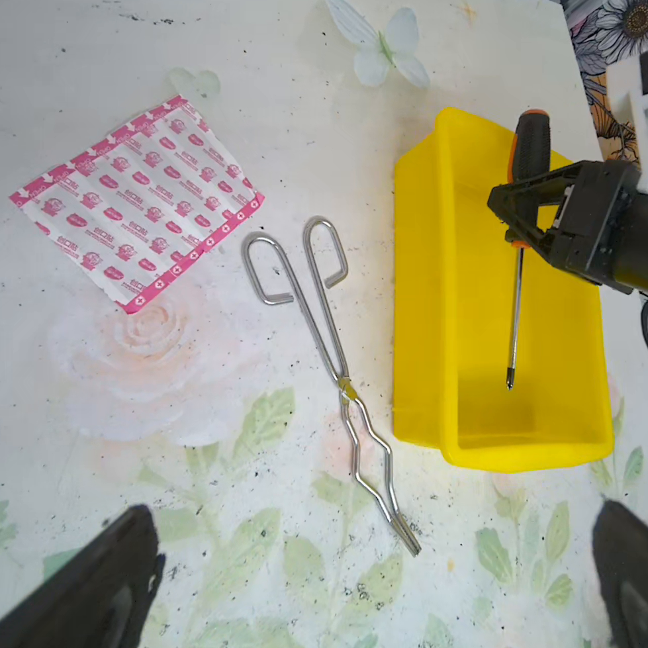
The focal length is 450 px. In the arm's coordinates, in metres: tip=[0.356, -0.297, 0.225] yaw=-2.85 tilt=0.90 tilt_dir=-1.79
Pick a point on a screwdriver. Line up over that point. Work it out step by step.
Screwdriver: at (533, 141)
Where the gripper would land: (188, 464)
Offset right in the image ≈ 0.199 m
Offset up in the image ≈ 0.208 m
Image right, in the arm's axes = (cos(yaw), sin(yaw)) = (cos(-2.85), sin(-2.85)) = (-0.958, -0.287)
Image up, in the arm's axes = (-sin(yaw), cos(yaw)) = (0.287, -0.958)
Move = offset right × image right + offset up × image up = 0.199 × (-0.958, -0.287) + 0.208 × (0.287, -0.958) = (-0.131, -0.256) m
Target = tip + move = (0.356, -0.297) + (-0.131, -0.256) = (0.225, -0.553) m
Distance to move = √((-0.131)² + (-0.256)²) = 0.288 m
Lined up before the move (within 0.02 m)? 0.288 ≥ 0.02, so no
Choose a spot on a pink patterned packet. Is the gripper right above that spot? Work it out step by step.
Pink patterned packet: at (153, 194)
Where the gripper would land: (188, 464)
Offset right in the image ≈ -0.038 m
Offset up in the image ≈ 0.151 m
Image right, in the arm's axes = (cos(yaw), sin(yaw)) = (cos(-2.85), sin(-2.85)) = (-0.958, -0.287)
Image up, in the arm's axes = (-sin(yaw), cos(yaw)) = (0.287, -0.958)
Move = offset right × image right + offset up × image up = -0.038 × (-0.958, -0.287) + 0.151 × (0.287, -0.958) = (0.080, -0.134) m
Target = tip + move = (0.356, -0.297) + (0.080, -0.134) = (0.436, -0.431) m
Distance to move = √(0.080² + (-0.134)²) = 0.156 m
Lined up (within 0.02 m)? 0.156 ≥ 0.02, so no
